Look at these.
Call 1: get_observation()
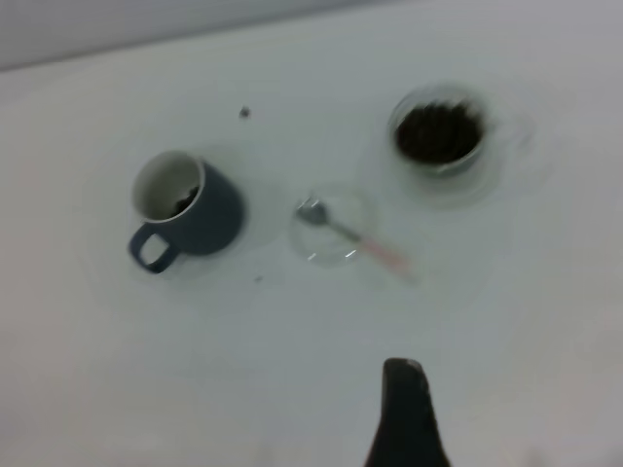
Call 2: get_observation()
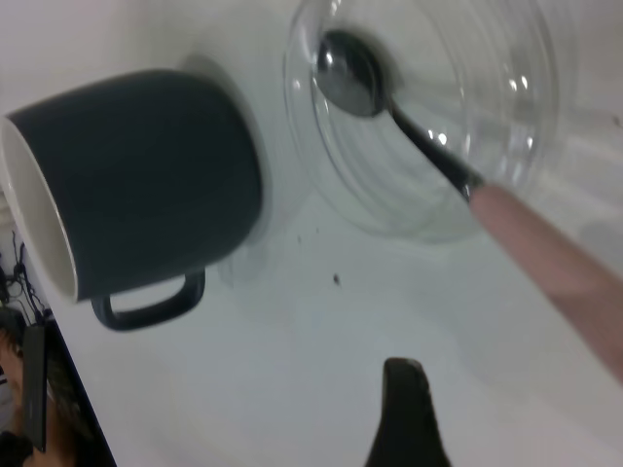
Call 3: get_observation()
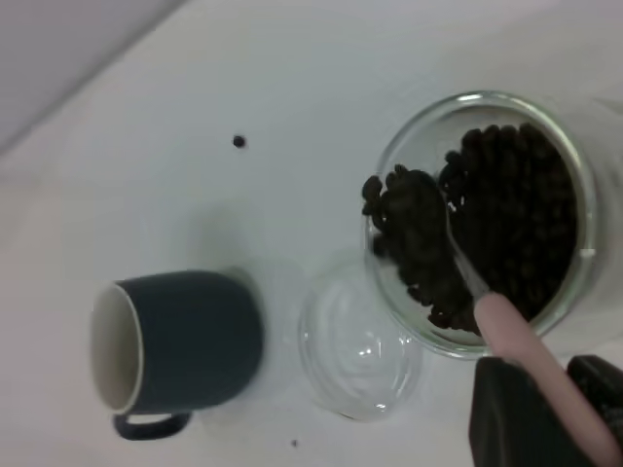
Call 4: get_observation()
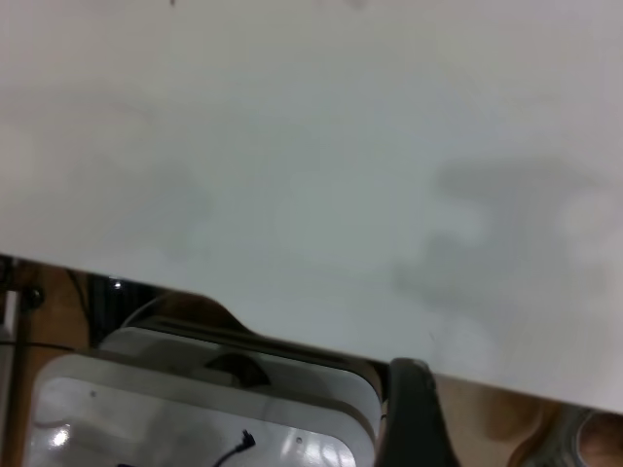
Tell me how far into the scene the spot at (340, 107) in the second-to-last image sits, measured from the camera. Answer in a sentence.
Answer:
The camera is separated from the spot at (340, 107) in the second-to-last image by 34.5 centimetres.
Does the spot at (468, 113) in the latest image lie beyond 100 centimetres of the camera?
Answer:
No
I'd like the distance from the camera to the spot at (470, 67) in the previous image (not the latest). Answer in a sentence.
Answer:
The spot at (470, 67) in the previous image (not the latest) has a depth from the camera of 28.4 centimetres.
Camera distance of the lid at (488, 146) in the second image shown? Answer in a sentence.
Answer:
The z-distance from the camera to the lid at (488, 146) in the second image shown is 16.7 centimetres.
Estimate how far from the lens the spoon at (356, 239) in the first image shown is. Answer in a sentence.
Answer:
From where the picture was taken, the spoon at (356, 239) in the first image shown is about 56.6 centimetres away.
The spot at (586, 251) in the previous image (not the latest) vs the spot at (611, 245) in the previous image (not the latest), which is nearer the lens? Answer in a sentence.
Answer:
In the comparison between the spot at (586, 251) in the previous image (not the latest) and the spot at (611, 245) in the previous image (not the latest), the closer to the camera is the spot at (586, 251) in the previous image (not the latest).
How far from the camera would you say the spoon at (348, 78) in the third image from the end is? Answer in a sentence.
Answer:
Seen from the camera, the spoon at (348, 78) in the third image from the end lies at a depth of 19.3 centimetres.
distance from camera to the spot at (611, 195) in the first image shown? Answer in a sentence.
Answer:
Relative to the camera, the spot at (611, 195) in the first image shown sits at a depth of 51.1 centimetres.
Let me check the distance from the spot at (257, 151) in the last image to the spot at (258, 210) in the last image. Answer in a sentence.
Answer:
The direct distance between the spot at (257, 151) in the last image and the spot at (258, 210) in the last image works out to 4.9 centimetres.
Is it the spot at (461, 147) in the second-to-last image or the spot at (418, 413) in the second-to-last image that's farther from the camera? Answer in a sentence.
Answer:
Of the spot at (461, 147) in the second-to-last image and the spot at (418, 413) in the second-to-last image, the one with the larger depth is the spot at (418, 413) in the second-to-last image.
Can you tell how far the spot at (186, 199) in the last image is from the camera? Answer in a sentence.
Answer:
The depth of the spot at (186, 199) in the last image is 50.3 centimetres.
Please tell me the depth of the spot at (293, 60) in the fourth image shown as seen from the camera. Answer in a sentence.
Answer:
The spot at (293, 60) in the fourth image shown is at a depth of 47.9 centimetres.
